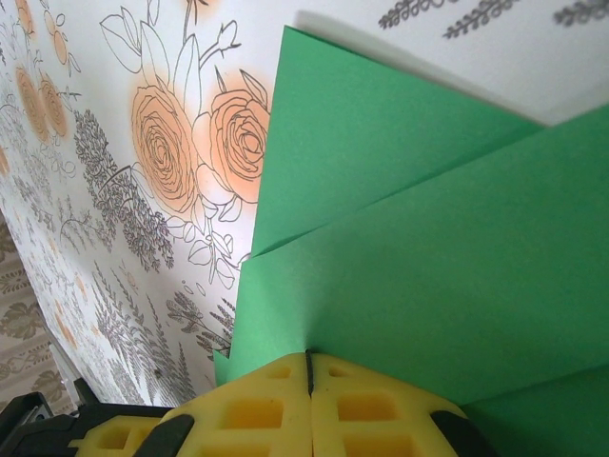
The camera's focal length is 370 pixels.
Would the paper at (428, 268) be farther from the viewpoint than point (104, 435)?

No

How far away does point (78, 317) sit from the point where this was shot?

Roughly 33.1 centimetres

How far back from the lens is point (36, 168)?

Roughly 24.9 centimetres

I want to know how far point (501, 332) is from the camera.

Roughly 5.6 centimetres

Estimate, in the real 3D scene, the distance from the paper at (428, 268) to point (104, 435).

Roughly 14.2 centimetres

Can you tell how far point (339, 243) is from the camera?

Roughly 7.2 centimetres

